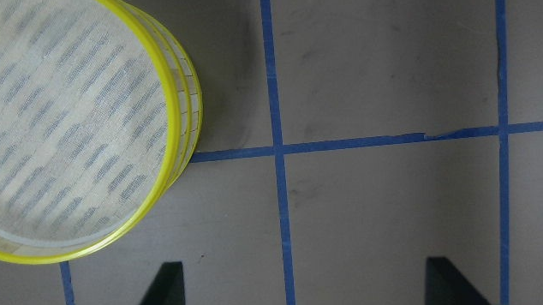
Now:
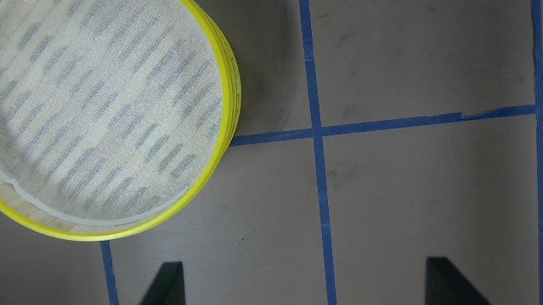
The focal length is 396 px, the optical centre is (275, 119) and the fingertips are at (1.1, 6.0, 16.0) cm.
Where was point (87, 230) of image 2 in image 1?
[32, 251]
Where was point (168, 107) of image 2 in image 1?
[118, 128]
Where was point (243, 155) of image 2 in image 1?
[203, 172]
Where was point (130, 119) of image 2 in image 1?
[79, 139]
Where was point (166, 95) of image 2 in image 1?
[116, 115]
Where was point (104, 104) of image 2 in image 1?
[53, 123]
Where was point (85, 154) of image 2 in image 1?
[33, 174]
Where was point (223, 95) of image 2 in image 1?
[169, 117]
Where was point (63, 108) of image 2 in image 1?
[12, 126]
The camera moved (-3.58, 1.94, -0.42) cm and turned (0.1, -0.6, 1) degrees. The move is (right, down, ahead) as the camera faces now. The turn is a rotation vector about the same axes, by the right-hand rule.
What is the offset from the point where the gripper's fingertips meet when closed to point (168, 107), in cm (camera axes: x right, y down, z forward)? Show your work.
In image 1: (118, 128)
Lens distortion: small
Without the rotation = (118, 128) rotated by (-0.1, 0.6, -1) degrees = (123, 131)
Disparity in x = 123 - 168 = -45 px
Pixels from centre = 123 - 275 = -152 px
Depth = (focal length · move right - pixels from centre · move ahead) / disparity = (396 · (-3.58) - (-152) · (-0.42)) / (-45) = (-1417.68 - 63.84) / (-45) = -1481.52 / (-45) = 32.9 cm
Right of the camera = (x - centre x) · depth / focal length = (168 - 275) · 32.9 / 396 = -8.9 cm
Down from the camera = (y - centre y) · depth / focal length = (107 - 119) · 32.9 / 396 = -1.0 cm
Offset = (right, down, depth) - fingertips = (-8.9, -1.0, 32.9) - (1.1, 6.0, 16.0) = (-10.0, -7.0, 16.9) cm
Would closing now pinch that exact spot? no
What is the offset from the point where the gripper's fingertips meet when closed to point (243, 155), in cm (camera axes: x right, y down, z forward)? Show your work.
In image 1: (203, 172)
Lens distortion: small
Without the rotation = (203, 172) rotated by (-0.1, 0.6, -1) degrees = (208, 174)
Disparity in x = 208 - 243 = -35 px
Pixels from centre = 208 - 275 = -67 px
Depth = (focal length · move right - pixels from centre · move ahead) / disparity = (396 · (-3.58) - (-67) · (-0.42)) / (-35) = (-1417.68 - 28.14) / (-35) = -1445.82 / (-35) = 41.3 cm
Right of the camera = (x - centre x) · depth / focal length = (243 - 275) · 41.3 / 396 = -3.3 cm
Down from the camera = (y - centre y) · depth / focal length = (155 - 119) · 41.3 / 396 = 3.8 cm
Offset = (right, down, depth) - fingertips = (-3.3, 3.8, 41.3) - (1.1, 6.0, 16.0) = (-4.4, -2.2, 25.3) cm
Would closing now pinch that exact spot? no
